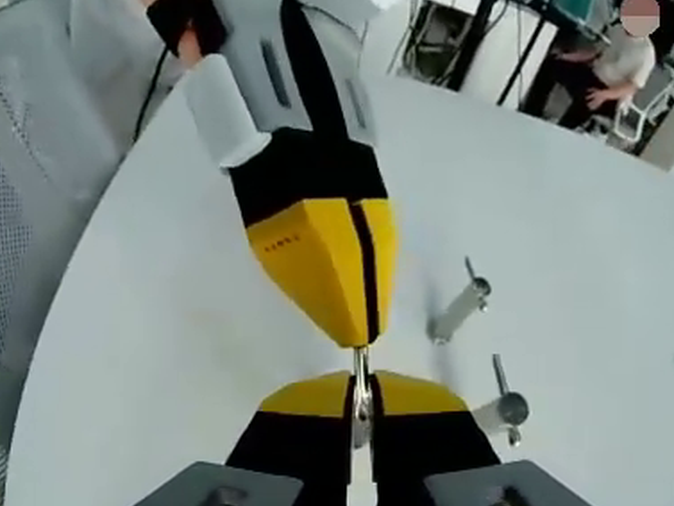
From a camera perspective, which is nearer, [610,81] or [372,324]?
[372,324]

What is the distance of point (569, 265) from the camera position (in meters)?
0.34

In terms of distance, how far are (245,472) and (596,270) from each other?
0.41 metres

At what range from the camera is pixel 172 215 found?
27.0 cm

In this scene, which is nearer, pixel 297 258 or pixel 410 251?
pixel 297 258

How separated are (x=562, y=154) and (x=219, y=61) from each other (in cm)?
56.1

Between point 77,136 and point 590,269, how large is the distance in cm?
50.6

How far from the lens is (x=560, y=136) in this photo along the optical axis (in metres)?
0.54

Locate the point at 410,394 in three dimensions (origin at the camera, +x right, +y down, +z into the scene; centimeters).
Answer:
(2.0, 3.9, 9.8)

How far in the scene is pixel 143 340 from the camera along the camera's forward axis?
20.8cm

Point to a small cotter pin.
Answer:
(362, 385)

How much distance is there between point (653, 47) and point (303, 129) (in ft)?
8.57

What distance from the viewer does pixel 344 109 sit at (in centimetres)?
13.4

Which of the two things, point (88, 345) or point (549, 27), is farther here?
point (549, 27)

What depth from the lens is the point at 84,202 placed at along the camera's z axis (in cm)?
25.8

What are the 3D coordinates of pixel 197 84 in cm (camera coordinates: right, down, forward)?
(-4.1, -4.7, 9.6)

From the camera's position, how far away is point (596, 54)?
1828 millimetres

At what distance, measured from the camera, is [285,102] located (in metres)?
0.11
